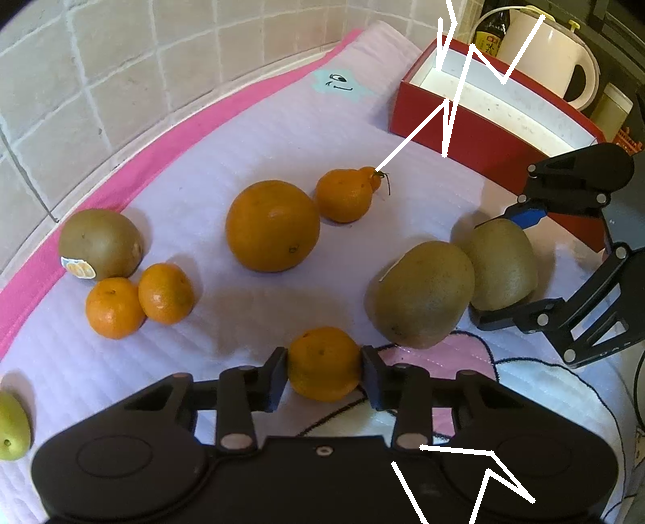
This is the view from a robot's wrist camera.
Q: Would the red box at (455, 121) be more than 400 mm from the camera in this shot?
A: no
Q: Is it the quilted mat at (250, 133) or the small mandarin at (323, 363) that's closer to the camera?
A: the small mandarin
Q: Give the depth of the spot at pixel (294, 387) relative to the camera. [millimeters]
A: 143 mm
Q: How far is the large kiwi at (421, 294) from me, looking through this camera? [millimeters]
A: 147 mm
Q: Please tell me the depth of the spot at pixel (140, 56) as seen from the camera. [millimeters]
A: 165 mm
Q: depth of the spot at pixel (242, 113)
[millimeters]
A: 266 mm
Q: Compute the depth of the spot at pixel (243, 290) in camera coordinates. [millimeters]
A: 182 mm
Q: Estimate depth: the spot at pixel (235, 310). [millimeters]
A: 174 mm
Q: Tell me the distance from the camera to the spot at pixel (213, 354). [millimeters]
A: 159 mm
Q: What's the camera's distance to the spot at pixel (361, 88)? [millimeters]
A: 325 mm
